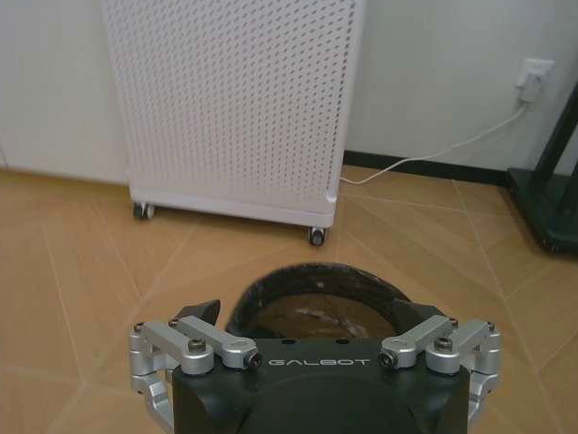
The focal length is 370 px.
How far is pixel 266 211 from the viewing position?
976mm

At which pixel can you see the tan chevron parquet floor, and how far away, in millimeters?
(73, 264), 889 millimeters

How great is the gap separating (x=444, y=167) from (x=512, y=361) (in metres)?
0.81

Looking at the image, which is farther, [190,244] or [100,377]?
[190,244]

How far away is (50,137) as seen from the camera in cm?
102.2

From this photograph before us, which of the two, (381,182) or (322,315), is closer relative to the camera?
(322,315)

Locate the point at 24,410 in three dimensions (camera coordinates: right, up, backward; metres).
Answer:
(-0.435, -0.319, -0.599)

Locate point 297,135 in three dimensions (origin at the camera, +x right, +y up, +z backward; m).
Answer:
(0.020, 0.187, -0.850)

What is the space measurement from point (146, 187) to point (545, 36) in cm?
125.8

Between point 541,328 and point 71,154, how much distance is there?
4.162ft

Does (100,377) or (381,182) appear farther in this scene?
(381,182)

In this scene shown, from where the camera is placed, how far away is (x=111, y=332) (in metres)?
0.73

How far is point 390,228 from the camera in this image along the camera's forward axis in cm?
110.0

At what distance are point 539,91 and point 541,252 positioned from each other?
0.52 meters

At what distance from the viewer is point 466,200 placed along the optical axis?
1271mm

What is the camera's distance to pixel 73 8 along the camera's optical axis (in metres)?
0.83

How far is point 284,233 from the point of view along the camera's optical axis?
1.05 meters

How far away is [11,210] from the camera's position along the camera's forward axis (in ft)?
3.46
